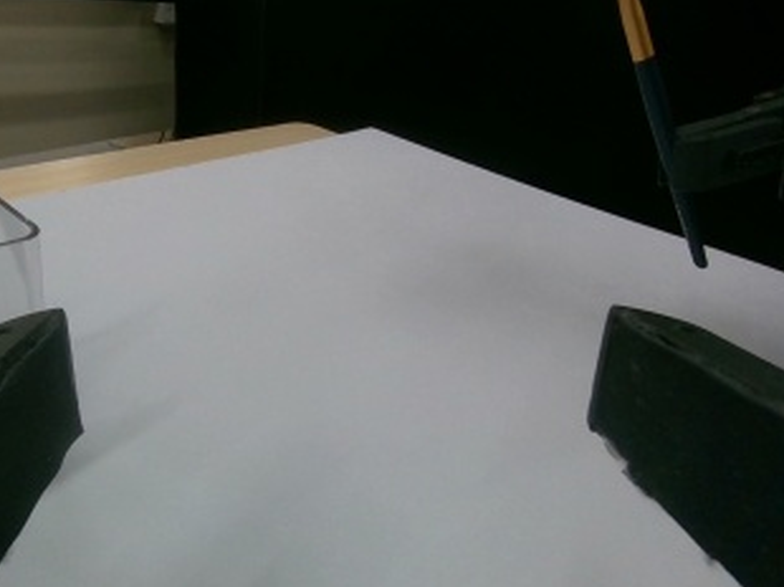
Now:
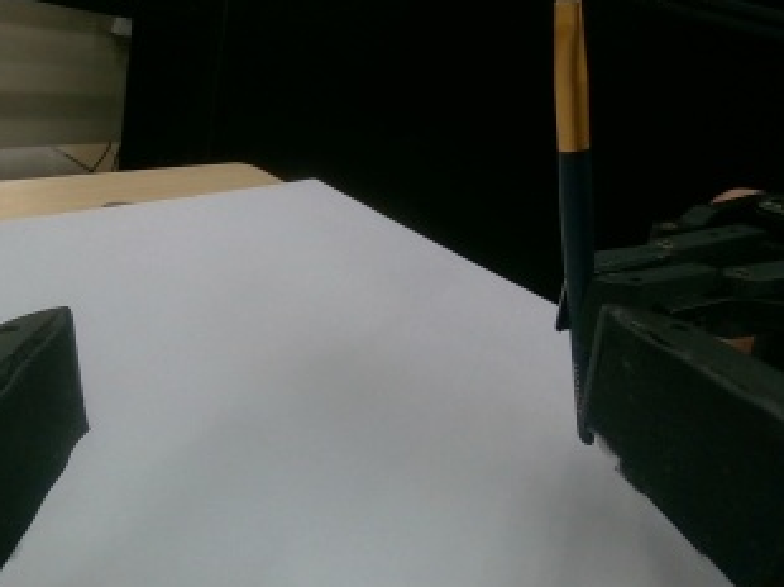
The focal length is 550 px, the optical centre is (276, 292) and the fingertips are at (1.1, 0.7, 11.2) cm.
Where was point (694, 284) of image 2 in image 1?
[765, 131]
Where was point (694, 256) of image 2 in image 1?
[774, 112]
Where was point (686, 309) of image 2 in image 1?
[755, 150]
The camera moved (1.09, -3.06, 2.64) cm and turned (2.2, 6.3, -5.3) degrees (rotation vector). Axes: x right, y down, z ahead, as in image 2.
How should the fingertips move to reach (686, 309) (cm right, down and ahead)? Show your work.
Match in image 1: (755, 150)
Lens distortion: small
Corrected for the turn = (755, 150) rotated by (-2.2, -6.3, 5.3) degrees = (664, 221)
Disparity in y = 221 - 309 = -88 px
Pixels from centre = 221 - 292 = -71 px
Depth = (focal length * move down - pixels from centre * move ahead) / disparity = (550 * (-3.06) - (-71) * 2.64) / (-88) = (-1683 - (-187.44)) / (-88) = -1495.56 / (-88) = 17.0 cm
Right of the camera = (x - centre x) * depth / focal length = (686 - 276) * 17.0 / 550 = 12.7 cm
Down from the camera = (y - centre y) * depth / focal length = (309 - 292) * 17.0 / 550 = 0.5 cm
From the fingertips = (right, down, depth) - fingertips = (12.7, 0.5, 17.0) - (1.1, 0.7, 11.2) = (11.6, -0.2, 5.8) cm
Between the fingers? no
